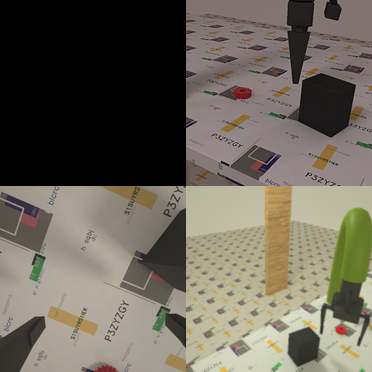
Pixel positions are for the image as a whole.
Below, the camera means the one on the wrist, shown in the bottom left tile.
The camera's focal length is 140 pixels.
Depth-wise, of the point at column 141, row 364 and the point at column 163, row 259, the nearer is the point at column 163, row 259.
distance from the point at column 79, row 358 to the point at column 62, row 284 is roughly 10.7cm
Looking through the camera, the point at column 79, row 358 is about 19.9cm away.
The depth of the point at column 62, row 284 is 18.3cm.
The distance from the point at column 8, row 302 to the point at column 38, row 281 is 5.0cm.
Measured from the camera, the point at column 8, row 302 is 18.7cm away.
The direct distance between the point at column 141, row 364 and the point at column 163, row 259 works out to 15.5cm.
